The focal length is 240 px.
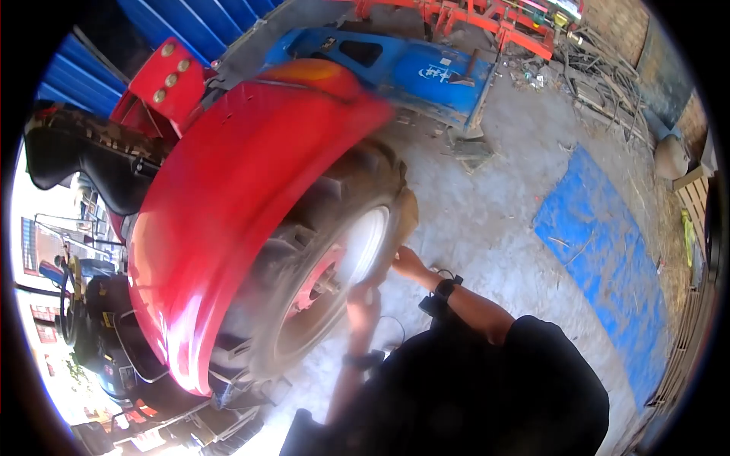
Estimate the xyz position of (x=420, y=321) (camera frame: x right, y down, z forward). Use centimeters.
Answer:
(35.1, 61.5, 144.7)

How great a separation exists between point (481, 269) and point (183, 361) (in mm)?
1546

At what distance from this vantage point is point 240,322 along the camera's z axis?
0.41 meters

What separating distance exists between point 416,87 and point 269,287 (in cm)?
127.0

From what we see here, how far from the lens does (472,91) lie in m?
1.02

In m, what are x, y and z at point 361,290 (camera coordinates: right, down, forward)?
(-0.014, 0.135, 0.499)

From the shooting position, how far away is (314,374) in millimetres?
1457

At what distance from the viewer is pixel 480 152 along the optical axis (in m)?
1.42

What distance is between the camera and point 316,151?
36.0cm

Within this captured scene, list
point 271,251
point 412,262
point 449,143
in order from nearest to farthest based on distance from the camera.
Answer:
point 271,251, point 412,262, point 449,143

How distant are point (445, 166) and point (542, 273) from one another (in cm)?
107.0

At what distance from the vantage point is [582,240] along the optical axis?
1.28 meters

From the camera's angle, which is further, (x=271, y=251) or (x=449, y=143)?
(x=449, y=143)

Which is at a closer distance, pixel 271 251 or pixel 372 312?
pixel 271 251

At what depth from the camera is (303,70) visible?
381 mm

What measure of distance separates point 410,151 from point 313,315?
1297 mm

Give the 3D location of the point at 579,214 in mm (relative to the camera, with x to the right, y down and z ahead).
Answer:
(1708, -121, 1307)

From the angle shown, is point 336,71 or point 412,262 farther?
point 412,262

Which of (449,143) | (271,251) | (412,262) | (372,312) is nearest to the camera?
(271,251)

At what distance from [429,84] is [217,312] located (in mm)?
1391

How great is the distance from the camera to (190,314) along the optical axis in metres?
0.27

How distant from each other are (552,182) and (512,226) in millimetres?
586

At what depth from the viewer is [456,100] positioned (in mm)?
1078
